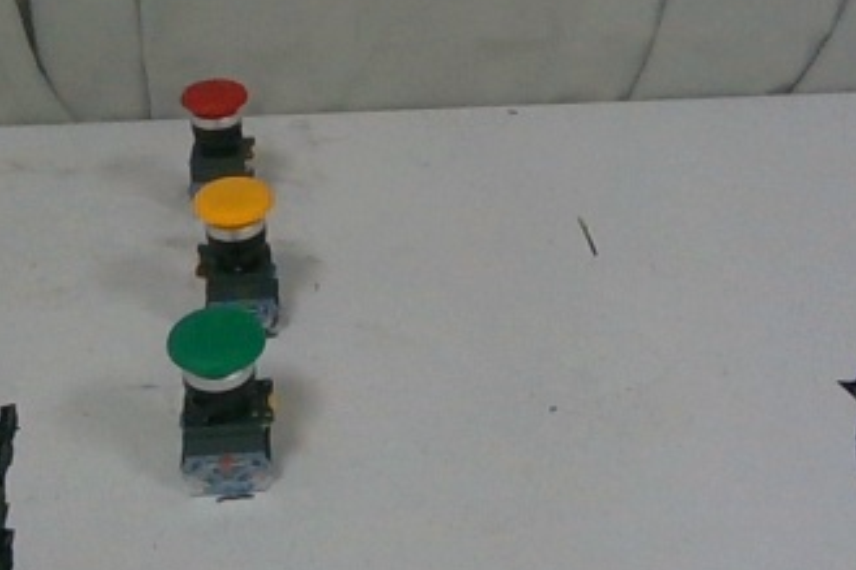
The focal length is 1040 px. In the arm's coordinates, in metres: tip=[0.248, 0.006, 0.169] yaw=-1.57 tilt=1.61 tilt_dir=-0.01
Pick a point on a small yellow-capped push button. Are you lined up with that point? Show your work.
Small yellow-capped push button: at (232, 240)
Spot straight below the gripper: below the image
Gap right in the image ≈ -0.049 m
Gap up in the image ≈ 0.337 m
Image right, in the arm's axes = (cos(yaw), sin(yaw)) = (cos(-1.57), sin(-1.57)) = (0.001, -1.000)
Image up, in the arm's axes = (-sin(yaw), cos(yaw)) = (1.000, 0.001)
Move = gap right × image right + gap up × image up = -0.049 × (0.001, -1.000) + 0.337 × (1.000, 0.001) = (0.337, 0.049) m
Target = tip + move = (0.248, 0.006) + (0.337, 0.049) = (0.585, 0.055) m
Distance to move = √(0.337² + 0.049²) = 0.341 m
Lined up (within 0.02 m)? 0.341 ≥ 0.02, so no
